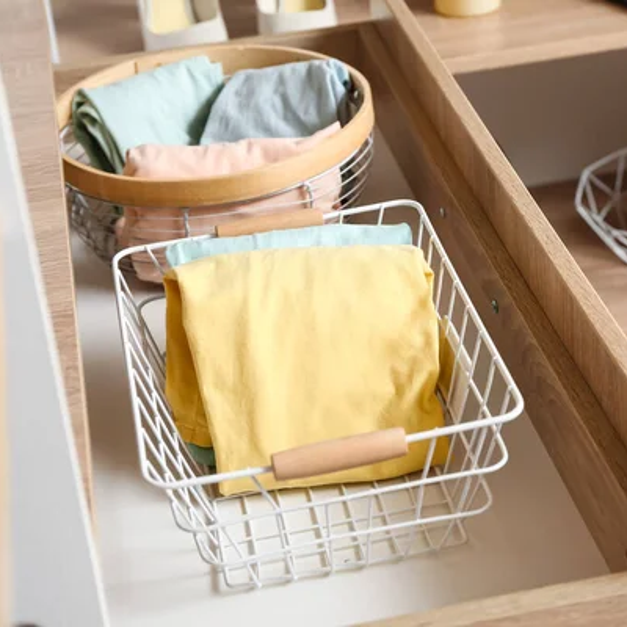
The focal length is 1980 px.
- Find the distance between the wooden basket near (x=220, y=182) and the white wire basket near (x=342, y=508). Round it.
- ~0.3 m
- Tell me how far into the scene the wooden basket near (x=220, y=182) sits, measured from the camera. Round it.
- ~1.5 m
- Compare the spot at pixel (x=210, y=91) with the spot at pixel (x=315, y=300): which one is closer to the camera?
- the spot at pixel (x=315, y=300)
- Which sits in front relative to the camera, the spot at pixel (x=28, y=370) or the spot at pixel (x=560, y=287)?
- the spot at pixel (x=28, y=370)
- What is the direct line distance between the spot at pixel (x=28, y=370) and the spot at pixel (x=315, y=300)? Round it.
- ~0.4 m
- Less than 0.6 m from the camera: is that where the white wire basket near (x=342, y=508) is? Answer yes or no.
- no
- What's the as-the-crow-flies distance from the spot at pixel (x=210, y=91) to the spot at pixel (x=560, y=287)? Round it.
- ~0.5 m
